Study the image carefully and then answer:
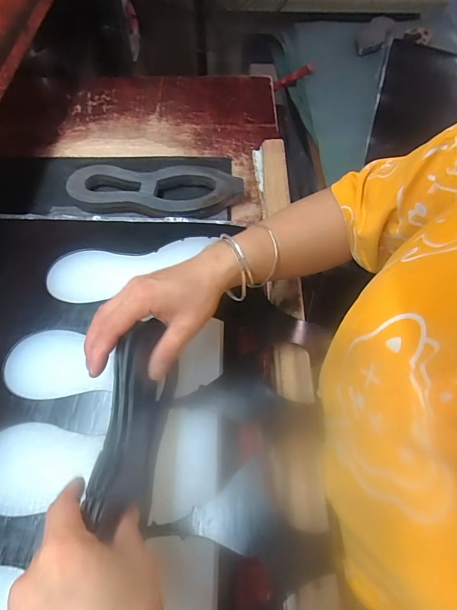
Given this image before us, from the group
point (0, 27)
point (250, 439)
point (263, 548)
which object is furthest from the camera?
point (0, 27)

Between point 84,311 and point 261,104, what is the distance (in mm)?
542

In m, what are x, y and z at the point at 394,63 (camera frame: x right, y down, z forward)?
(0.552, -0.802, 1.190)

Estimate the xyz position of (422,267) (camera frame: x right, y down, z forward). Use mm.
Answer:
(129, -25, 237)

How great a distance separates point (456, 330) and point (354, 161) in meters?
1.025

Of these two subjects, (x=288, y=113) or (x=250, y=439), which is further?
(x=288, y=113)

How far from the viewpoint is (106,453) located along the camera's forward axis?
243mm

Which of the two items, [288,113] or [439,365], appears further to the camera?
[288,113]

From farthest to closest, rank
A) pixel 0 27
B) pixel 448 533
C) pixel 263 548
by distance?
pixel 0 27, pixel 263 548, pixel 448 533

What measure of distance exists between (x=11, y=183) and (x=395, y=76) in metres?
1.228

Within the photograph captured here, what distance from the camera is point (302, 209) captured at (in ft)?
1.176

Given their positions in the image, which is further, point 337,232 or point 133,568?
point 337,232

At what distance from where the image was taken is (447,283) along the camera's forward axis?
218 mm

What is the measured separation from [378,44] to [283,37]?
0.363 metres

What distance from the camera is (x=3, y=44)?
54.9cm

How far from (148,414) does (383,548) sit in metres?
0.203

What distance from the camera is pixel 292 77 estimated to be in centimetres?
124.5

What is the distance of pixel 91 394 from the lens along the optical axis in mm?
339

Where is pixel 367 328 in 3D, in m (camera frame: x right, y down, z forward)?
(0.102, 0.017, 0.261)

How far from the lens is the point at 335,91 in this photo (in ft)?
3.801

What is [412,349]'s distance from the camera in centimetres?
22.1

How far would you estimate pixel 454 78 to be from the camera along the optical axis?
1.212 meters

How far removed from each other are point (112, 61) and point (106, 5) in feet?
0.421
